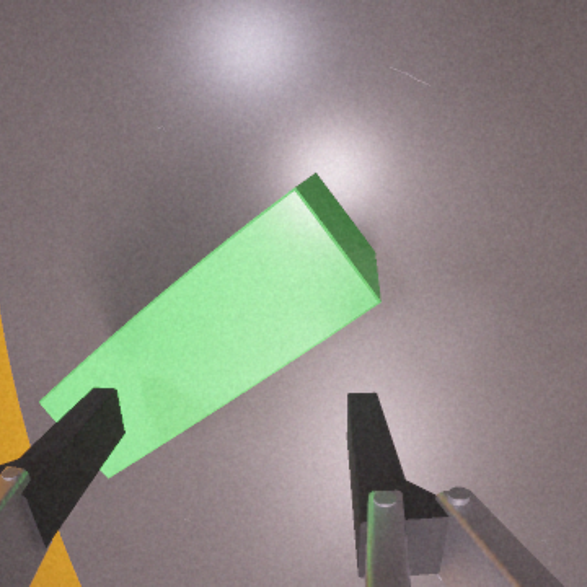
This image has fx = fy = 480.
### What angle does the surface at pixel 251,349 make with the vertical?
90 deg

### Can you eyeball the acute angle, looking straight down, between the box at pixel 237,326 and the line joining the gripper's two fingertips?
36 deg

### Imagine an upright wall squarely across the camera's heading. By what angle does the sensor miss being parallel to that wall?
70 deg

